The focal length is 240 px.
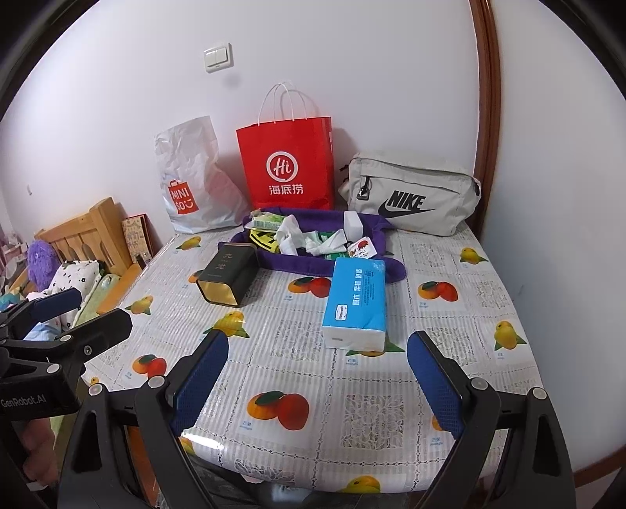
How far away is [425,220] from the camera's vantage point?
1.817ft

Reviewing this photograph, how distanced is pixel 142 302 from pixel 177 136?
0.405m

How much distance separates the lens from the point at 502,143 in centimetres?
48.8

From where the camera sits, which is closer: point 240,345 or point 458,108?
point 240,345

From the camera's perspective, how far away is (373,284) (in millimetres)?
365

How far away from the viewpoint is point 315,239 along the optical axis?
0.561m

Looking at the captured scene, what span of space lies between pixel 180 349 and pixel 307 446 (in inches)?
10.51

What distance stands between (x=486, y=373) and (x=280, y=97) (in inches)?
31.38

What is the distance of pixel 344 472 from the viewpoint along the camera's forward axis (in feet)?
0.670

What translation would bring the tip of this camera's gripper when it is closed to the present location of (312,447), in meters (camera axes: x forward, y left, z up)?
(0.103, 0.008, -0.183)

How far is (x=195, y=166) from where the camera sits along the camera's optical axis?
0.517 meters

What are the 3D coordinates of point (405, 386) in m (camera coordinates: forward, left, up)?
(0.287, -0.119, -0.164)

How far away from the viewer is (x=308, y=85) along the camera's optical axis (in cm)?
53.9

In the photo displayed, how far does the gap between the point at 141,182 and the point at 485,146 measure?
49.02 inches

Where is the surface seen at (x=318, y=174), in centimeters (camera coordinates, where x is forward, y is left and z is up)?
(57.9, 0.0, 23.2)

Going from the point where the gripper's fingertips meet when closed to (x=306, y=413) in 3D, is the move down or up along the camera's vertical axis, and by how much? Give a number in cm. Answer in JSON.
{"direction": "down", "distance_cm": 15.4}

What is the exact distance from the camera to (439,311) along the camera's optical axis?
0.382 metres

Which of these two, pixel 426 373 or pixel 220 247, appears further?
pixel 220 247

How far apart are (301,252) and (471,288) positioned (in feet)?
1.239

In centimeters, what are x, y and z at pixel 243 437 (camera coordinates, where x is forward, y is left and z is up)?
(24.2, 9.6, -21.9)

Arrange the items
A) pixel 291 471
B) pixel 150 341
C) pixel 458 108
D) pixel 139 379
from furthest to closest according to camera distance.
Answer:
pixel 458 108, pixel 150 341, pixel 139 379, pixel 291 471

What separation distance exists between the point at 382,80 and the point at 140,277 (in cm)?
85.6

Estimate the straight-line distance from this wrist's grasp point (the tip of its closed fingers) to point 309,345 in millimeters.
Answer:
244

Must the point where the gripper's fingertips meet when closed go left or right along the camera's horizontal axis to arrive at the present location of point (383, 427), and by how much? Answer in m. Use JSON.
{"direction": "right", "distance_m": 0.081}

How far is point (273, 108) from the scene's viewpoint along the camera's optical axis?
585 mm

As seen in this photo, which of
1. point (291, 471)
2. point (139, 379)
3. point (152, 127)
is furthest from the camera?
point (152, 127)

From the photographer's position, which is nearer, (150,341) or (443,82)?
(150,341)
